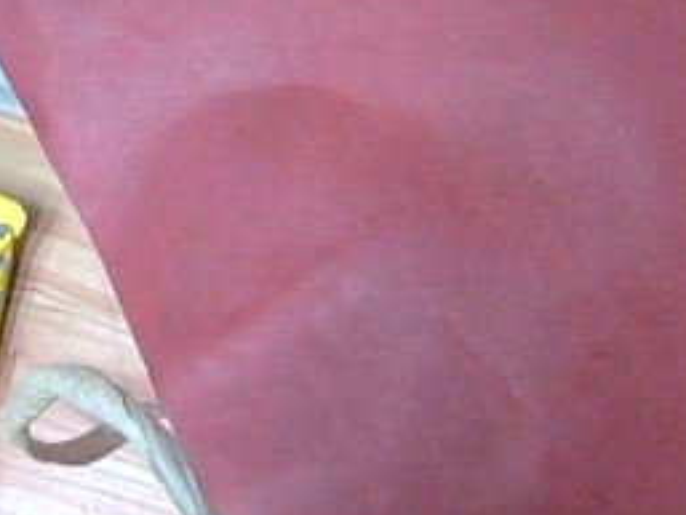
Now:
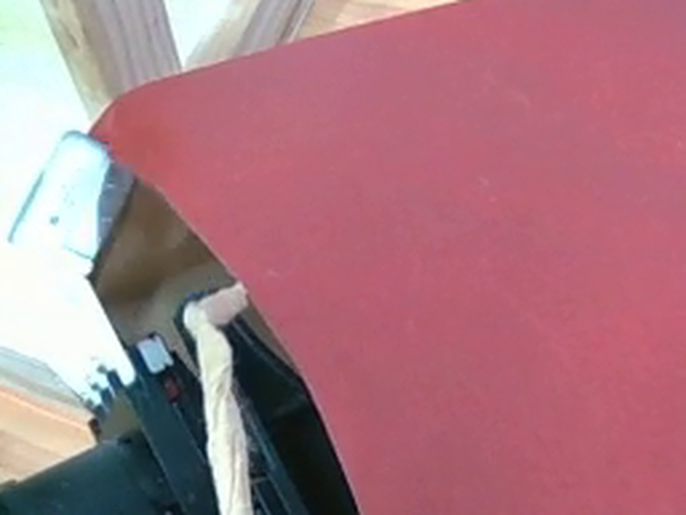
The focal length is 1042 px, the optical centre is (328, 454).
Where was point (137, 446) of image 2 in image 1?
moved
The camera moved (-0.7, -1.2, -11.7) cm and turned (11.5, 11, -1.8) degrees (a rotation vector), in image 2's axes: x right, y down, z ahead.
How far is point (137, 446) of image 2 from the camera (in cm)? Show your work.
Match in image 1: it moved, so can't triangulate
Estimated depth: about 27.5 cm
